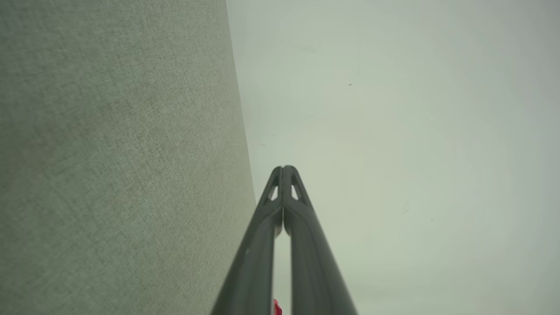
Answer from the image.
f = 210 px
distance camera to the point at (304, 84)	44.5 cm.
the point at (482, 60) depth	40.7 cm.
the point at (301, 90) camera distance	45.2 cm.
distance camera to the point at (477, 71)	41.1 cm.
sensor-to-point at (475, 72) distance	41.3 cm.
3D distance between the point at (482, 60) and the point at (304, 84)	36.6 cm.
